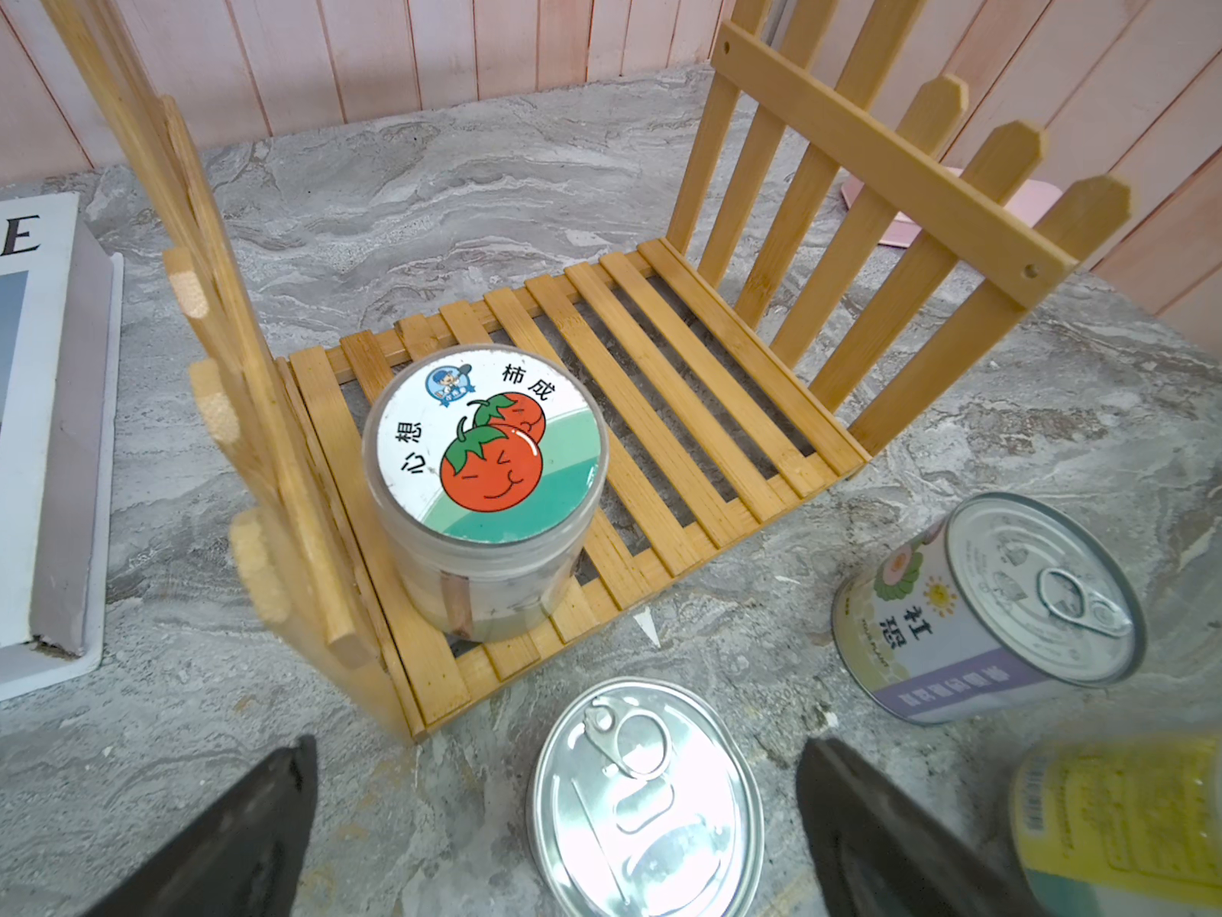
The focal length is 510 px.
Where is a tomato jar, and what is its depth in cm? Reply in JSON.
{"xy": [486, 441], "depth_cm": 17.1}
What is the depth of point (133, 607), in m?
0.23
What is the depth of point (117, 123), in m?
0.11
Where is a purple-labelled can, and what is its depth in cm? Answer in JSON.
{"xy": [994, 616], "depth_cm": 19.1}
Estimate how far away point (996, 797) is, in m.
0.23
